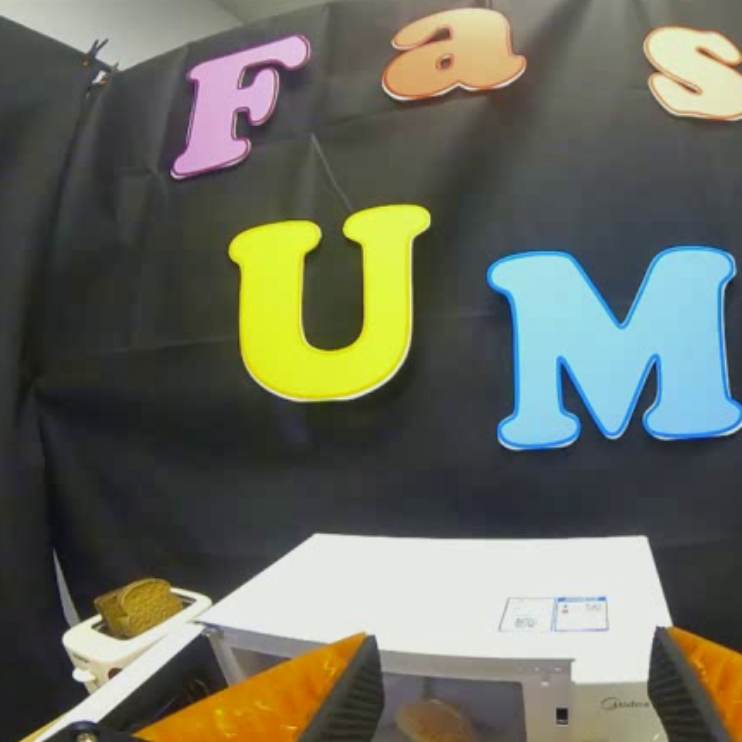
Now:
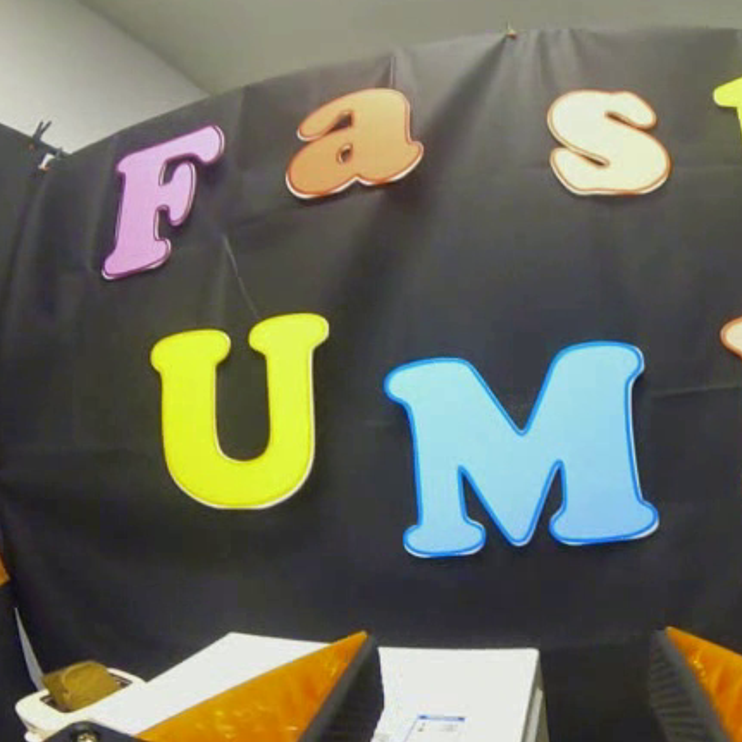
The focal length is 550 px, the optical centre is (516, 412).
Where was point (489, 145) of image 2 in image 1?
[588, 66]
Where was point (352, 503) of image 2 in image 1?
[444, 394]
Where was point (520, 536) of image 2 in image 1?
[614, 428]
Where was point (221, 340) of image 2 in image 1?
[310, 230]
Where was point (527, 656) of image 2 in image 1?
[637, 542]
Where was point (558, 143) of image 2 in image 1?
[655, 69]
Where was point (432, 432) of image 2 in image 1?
[534, 322]
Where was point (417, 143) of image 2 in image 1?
[519, 57]
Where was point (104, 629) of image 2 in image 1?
[160, 545]
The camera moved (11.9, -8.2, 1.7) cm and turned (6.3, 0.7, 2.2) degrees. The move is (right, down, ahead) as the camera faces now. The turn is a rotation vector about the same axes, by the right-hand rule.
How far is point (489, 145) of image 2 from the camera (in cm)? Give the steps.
Match in image 1: (588, 66)
Lens distortion: too large to triangulate
Depth ≈ 73.2 cm
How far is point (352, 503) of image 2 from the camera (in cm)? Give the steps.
Match in image 1: (444, 394)
Lens distortion: too large to triangulate
Depth ≈ 70.7 cm
